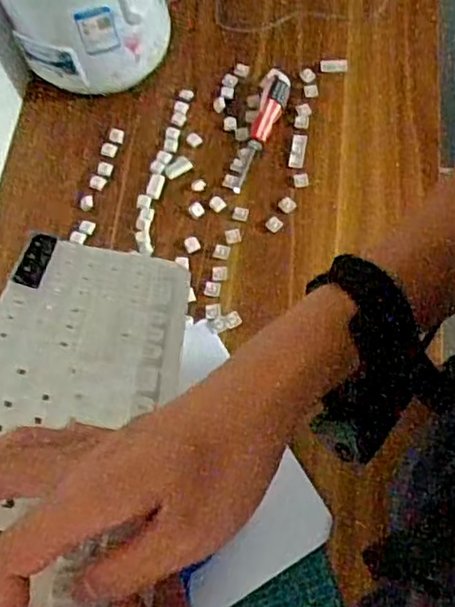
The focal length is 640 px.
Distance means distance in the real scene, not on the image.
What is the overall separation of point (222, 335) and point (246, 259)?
0.364 ft

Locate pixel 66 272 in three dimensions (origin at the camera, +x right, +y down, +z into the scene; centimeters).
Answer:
(-12.2, -2.3, 49.6)

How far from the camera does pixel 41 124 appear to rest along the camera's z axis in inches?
39.12

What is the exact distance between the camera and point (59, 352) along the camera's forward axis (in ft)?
1.394

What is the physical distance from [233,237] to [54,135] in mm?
345

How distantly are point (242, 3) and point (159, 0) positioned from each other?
0.767 feet

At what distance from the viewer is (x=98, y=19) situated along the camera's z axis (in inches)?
34.02

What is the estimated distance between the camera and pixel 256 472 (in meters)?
0.264

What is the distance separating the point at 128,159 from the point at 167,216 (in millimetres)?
117

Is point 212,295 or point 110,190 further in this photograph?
point 110,190

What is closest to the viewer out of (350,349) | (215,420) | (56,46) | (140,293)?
(215,420)

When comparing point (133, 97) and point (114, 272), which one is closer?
point (114, 272)

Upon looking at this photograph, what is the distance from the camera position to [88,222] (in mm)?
874

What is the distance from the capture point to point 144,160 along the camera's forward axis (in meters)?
0.911

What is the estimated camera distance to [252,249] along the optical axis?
840 millimetres

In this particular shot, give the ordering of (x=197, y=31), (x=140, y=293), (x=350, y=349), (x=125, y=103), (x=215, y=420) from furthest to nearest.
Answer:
(x=197, y=31)
(x=125, y=103)
(x=140, y=293)
(x=350, y=349)
(x=215, y=420)

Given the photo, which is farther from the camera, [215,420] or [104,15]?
[104,15]

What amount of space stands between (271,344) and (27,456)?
0.117 meters

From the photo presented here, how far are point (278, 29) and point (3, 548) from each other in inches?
37.97

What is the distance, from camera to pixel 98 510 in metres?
0.258

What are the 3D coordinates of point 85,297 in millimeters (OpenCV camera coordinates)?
(-103, -4, 478)

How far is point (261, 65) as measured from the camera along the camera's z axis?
3.605 ft

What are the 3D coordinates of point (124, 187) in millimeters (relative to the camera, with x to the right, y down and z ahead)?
(-142, -160, 904)
